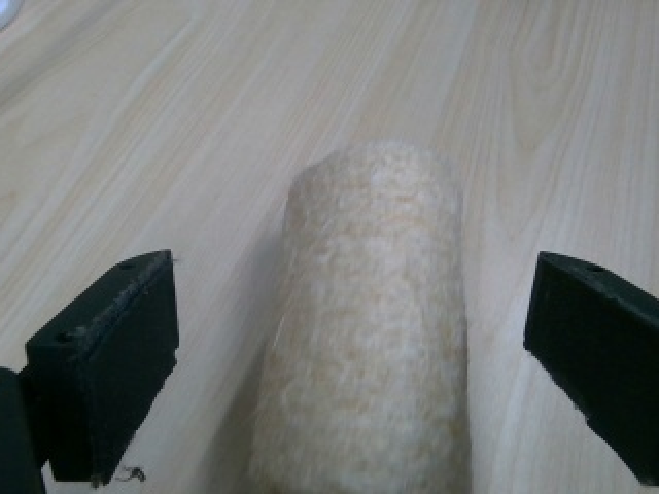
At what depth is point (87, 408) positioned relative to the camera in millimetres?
62

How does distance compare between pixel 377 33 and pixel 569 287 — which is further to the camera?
pixel 377 33

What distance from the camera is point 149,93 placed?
0.18 m

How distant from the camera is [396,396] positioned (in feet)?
0.28

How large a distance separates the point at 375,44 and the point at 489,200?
0.307 feet

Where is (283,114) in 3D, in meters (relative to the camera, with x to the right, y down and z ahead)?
(-0.019, -0.054, 0.181)

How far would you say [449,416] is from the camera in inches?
3.51

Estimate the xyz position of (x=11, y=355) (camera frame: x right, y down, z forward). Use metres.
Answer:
(-0.093, 0.032, 0.127)

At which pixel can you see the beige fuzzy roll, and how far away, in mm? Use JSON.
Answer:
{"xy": [365, 340], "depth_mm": 89}

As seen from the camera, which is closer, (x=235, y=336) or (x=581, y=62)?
(x=235, y=336)

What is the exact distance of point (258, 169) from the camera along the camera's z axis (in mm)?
166

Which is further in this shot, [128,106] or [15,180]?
[128,106]

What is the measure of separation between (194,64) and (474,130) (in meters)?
0.12

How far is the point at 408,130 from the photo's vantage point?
18.2cm

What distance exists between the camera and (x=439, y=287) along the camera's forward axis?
0.10 meters

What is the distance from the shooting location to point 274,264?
14.8 cm

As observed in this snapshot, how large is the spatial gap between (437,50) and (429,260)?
5.68 inches
